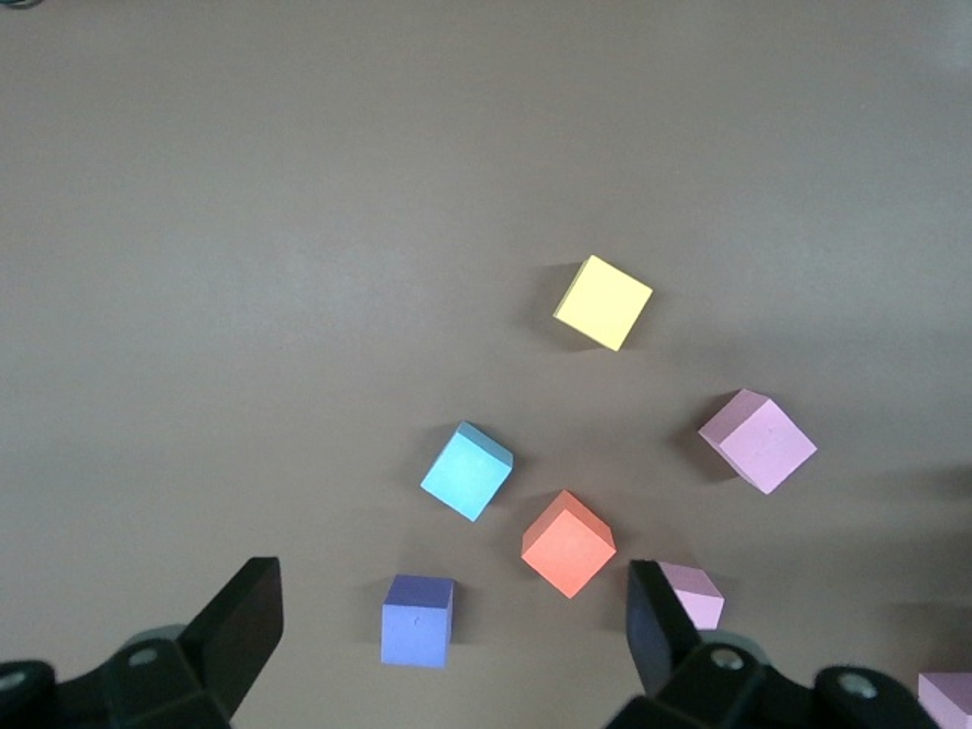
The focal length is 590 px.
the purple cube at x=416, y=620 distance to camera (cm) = 54.4
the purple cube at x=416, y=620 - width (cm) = 6.5
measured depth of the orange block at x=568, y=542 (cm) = 52.7
